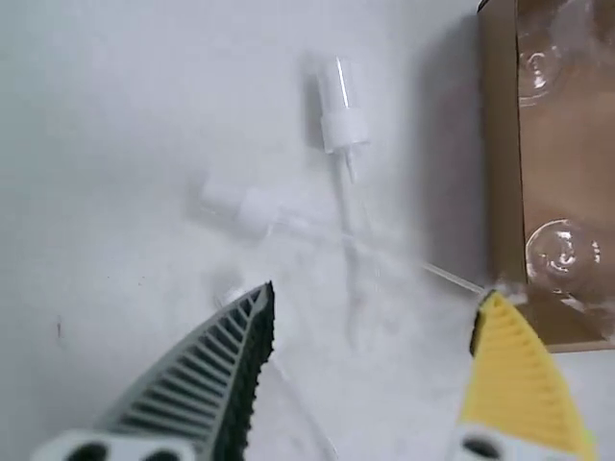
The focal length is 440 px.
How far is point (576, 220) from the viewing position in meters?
0.220

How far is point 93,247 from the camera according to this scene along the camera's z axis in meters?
0.231

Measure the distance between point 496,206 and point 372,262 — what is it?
0.066 meters

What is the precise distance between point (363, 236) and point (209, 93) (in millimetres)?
105

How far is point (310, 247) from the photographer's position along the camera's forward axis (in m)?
0.225

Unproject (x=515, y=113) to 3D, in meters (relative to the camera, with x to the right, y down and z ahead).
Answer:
(0.088, -0.047, 0.179)

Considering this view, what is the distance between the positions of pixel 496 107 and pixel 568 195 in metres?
0.061

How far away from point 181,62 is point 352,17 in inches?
3.32

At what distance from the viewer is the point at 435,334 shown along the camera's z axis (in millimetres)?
233

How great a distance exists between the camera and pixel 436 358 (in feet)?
0.775

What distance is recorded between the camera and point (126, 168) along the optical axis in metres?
0.223

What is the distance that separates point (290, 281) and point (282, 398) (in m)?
0.070

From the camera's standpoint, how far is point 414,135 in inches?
8.37

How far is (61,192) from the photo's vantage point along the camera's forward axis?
0.228 meters

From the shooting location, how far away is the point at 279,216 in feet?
0.727

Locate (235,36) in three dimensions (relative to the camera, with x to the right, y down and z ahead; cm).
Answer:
(-3.1, -9.0, 20.7)

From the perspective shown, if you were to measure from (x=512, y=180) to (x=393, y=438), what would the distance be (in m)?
0.157

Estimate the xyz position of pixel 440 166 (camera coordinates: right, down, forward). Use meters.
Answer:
(0.069, -0.030, 0.216)
